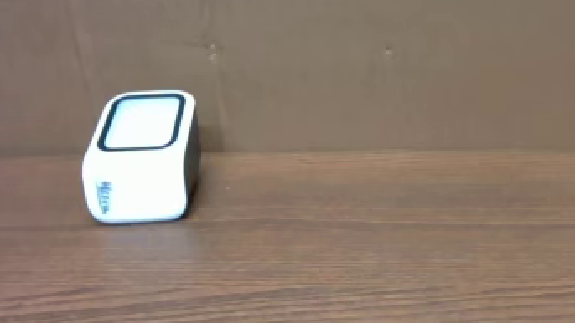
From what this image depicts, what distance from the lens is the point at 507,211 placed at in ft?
1.577

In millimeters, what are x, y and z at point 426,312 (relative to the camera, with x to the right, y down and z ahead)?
(97, 106, 369)

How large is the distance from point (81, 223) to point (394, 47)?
36.0 centimetres

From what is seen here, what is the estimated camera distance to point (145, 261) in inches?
18.30

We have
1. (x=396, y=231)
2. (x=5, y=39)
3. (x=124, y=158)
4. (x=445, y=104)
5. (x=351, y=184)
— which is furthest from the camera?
(x=5, y=39)

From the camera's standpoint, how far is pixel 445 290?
38.9cm

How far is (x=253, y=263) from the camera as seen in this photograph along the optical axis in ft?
1.463

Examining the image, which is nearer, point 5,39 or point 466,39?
point 466,39

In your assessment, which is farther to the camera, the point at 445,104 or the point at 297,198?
the point at 445,104

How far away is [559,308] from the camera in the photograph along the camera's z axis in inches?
14.02

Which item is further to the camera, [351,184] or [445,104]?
[445,104]

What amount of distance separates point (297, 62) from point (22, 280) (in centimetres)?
33.6

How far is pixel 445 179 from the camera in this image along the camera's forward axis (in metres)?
0.549

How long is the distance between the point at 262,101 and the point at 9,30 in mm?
286

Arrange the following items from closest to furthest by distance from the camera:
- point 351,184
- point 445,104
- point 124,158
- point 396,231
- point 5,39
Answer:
point 396,231
point 124,158
point 351,184
point 445,104
point 5,39

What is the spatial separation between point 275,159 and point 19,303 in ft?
0.968

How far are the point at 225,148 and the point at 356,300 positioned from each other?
12.83 inches

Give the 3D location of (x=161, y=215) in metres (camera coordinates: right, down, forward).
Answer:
(-0.112, 0.049, 0.518)

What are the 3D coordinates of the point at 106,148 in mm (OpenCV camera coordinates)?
(-162, -12, 524)

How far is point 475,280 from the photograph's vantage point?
15.58 inches

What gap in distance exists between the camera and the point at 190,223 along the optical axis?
517 mm

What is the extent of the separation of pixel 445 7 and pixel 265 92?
0.721 feet

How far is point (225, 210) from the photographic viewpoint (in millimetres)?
534
